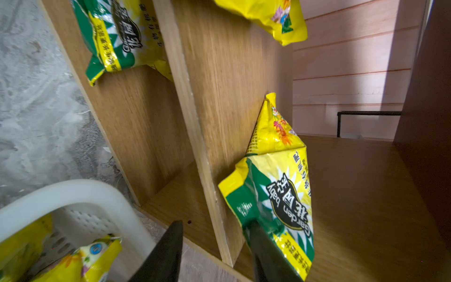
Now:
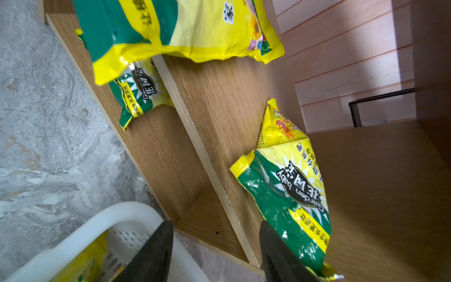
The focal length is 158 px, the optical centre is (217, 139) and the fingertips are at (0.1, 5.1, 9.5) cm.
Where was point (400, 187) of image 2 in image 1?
[376, 204]
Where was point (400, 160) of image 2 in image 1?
[377, 177]
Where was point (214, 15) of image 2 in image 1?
out of view
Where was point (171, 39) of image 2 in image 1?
out of view
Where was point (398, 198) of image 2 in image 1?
[374, 214]
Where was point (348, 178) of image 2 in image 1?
[328, 186]
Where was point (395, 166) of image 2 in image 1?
[372, 183]
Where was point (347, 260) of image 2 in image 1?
[322, 270]
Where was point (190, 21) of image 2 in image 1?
out of view
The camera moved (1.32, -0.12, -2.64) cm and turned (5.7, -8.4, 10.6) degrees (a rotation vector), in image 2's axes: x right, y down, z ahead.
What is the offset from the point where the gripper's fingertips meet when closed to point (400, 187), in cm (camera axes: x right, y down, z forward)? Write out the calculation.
In image 1: (376, 204)
Lens distortion: small
Corrected for the turn = (376, 204) rotated by (-5.7, 8.4, -10.6) degrees = (454, 197)
Disparity in x = 454 - 400 = 54 px
Pixels from centre = 454 - 217 = 237 px
Depth = (focal length * move right - pixels from centre * move ahead) / disparity = (158 * 1.32 - 237 * (-2.64)) / 54 = (208.56 - (-625.68)) / 54 = 834.24 / 54 = 15.4 cm
Right of the camera ≈ 18.0 cm
Down from the camera ≈ 4.4 cm
Offset = (right, down, depth) - fingertips = (18.0, 4.4, 15.4) - (0.1, 5.1, 9.5) = (17.9, -0.7, 5.9) cm
Between the fingers? no
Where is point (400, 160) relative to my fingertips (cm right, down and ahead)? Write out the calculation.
In image 1: (377, 177)
Lens distortion: small
Corrected for the turn = (377, 177) rotated by (-5.7, 8.4, -10.6) degrees = (445, 164)
Disparity in x = 445 - 400 = 45 px
Pixels from centre = 445 - 217 = 228 px
Depth = (focal length * move right - pixels from centre * move ahead) / disparity = (158 * 1.32 - 228 * (-2.64)) / 45 = (208.56 - (-601.92)) / 45 = 810.48 / 45 = 18.0 cm
Right of the camera ≈ 21.0 cm
Down from the camera ≈ 2.2 cm
Offset = (right, down, depth) - fingertips = (21.0, 2.2, 18.0) - (0.1, 5.1, 9.5) = (20.9, -2.9, 8.5) cm
Between the fingers? no
